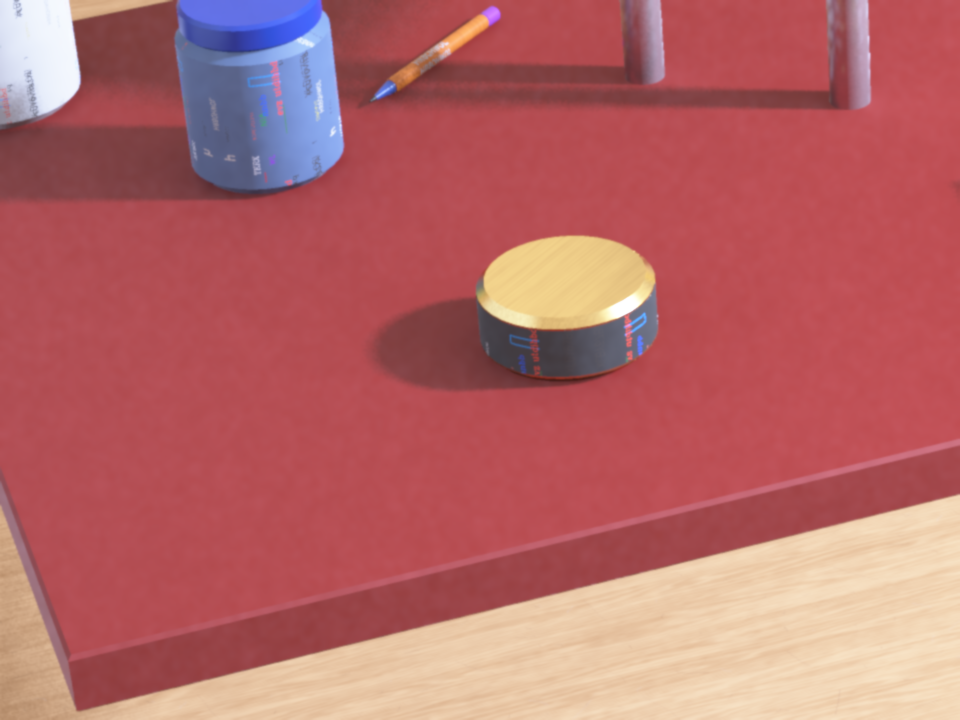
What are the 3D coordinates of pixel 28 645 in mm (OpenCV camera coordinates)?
(-337, 213, 2723)

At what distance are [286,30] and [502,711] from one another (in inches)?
34.33

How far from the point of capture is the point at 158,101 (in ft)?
6.541

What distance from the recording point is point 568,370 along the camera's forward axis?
5.574 feet

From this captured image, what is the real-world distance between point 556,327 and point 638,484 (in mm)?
100

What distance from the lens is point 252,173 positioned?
1879 mm

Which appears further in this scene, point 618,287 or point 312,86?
point 312,86

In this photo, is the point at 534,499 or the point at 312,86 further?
the point at 312,86

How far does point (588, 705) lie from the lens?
260.1 centimetres

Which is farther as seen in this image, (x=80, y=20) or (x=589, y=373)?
(x=80, y=20)

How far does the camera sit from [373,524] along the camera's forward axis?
1616 millimetres

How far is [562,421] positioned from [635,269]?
0.298 feet

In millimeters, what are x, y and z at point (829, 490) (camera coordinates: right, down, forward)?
(156, 58, 1626)

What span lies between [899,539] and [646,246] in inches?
38.79

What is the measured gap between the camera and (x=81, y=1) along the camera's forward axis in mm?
3693

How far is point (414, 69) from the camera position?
1985mm

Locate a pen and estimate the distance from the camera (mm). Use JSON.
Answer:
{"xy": [438, 53], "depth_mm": 2001}

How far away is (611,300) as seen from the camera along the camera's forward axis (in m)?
1.698
